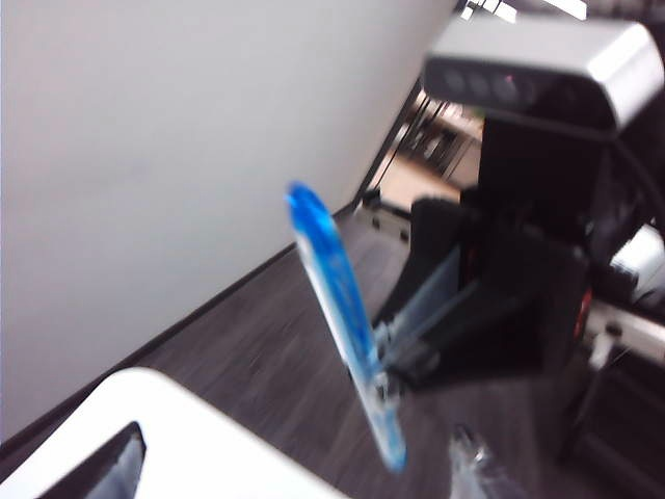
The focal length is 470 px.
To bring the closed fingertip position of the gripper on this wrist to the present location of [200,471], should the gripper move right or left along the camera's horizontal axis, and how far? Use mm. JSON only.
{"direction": "left", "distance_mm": 153}

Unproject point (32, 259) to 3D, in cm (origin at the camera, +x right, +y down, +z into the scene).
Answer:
(-52.5, 1.5, 80.6)

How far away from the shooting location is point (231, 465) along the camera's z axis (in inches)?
22.31

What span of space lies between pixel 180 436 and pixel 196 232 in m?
0.69

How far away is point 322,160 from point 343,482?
969 millimetres

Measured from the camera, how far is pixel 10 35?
1.820ft

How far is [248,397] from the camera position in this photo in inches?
53.82

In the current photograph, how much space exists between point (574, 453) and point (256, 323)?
131.7 centimetres

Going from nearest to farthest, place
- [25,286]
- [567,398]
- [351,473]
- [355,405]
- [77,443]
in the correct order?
[77,443] → [25,286] → [351,473] → [355,405] → [567,398]

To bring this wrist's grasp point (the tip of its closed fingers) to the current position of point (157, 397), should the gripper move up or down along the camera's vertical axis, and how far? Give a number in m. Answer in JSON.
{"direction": "down", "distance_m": 0.147}

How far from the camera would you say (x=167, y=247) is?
1.12m

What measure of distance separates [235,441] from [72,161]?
0.50 meters

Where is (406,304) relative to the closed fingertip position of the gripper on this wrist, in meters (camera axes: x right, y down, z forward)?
(0.033, -0.018, 0.079)

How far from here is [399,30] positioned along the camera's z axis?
1.44 meters

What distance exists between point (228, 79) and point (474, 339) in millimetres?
876

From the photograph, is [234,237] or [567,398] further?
[567,398]

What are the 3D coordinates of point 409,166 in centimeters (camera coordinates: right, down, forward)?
(45.0, -55.0, 309.0)

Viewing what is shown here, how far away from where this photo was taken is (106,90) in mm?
713

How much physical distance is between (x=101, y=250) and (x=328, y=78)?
0.71 m

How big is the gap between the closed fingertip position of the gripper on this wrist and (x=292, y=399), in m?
1.41

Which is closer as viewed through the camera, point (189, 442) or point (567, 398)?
point (189, 442)

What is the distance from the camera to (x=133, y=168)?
2.830ft

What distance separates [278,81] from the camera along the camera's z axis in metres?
1.07

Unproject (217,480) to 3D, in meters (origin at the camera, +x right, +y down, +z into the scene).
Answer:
(-0.142, 0.263, 0.543)

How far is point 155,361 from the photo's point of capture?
1.33m

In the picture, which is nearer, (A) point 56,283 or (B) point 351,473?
(A) point 56,283

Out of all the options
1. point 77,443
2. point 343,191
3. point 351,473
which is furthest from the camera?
point 343,191
